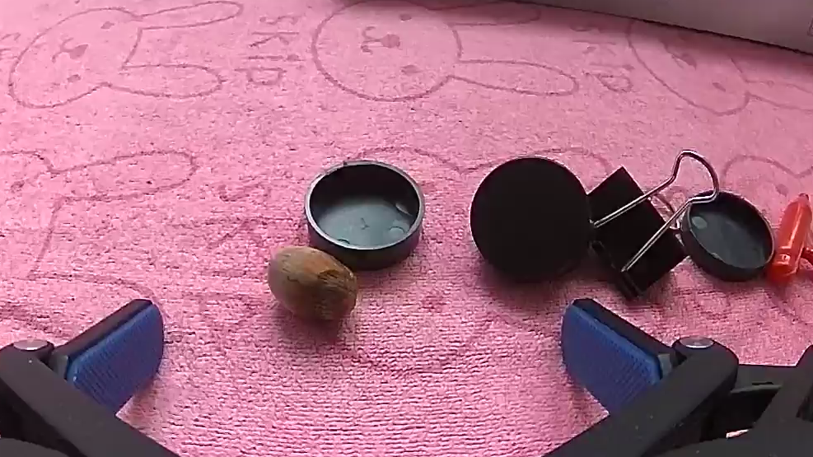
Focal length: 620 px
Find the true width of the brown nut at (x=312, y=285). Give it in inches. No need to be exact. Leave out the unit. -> 1
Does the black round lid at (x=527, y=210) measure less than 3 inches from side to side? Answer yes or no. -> yes
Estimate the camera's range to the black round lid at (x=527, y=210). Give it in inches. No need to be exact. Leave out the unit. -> 6
